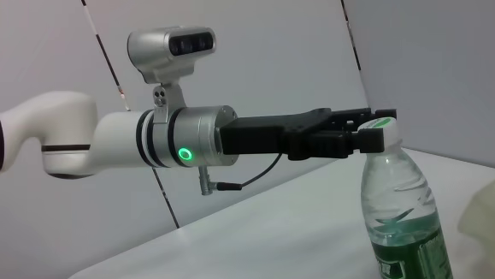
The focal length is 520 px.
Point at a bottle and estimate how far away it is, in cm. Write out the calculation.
Location: (397, 201)
Endpoints: (367, 231), (438, 214)
Size in pixels = √((438 - 367)² + (231 - 214)²) = 73 px
Real size ≈ 5.9 cm
Depth = focal length · real size / size in pixels = 520 · 5.9 / 73 = 42.0 cm
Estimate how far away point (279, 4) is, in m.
0.875
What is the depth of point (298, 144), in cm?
42.0
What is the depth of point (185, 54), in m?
0.453
